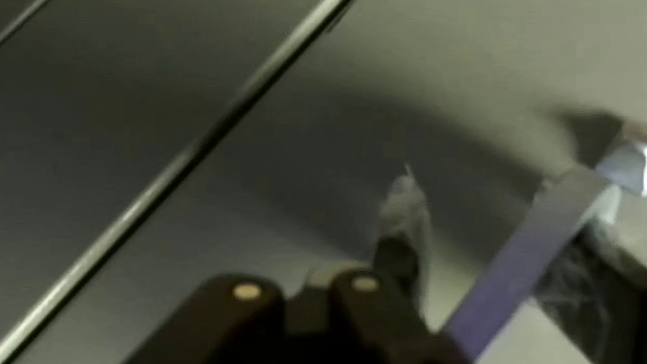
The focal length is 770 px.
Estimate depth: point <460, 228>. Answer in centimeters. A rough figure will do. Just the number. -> 19
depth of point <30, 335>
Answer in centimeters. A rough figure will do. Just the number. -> 20
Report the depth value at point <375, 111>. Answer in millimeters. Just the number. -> 210
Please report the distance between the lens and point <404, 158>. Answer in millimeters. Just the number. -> 201
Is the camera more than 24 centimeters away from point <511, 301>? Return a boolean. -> false
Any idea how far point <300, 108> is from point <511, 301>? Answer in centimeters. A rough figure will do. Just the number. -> 9
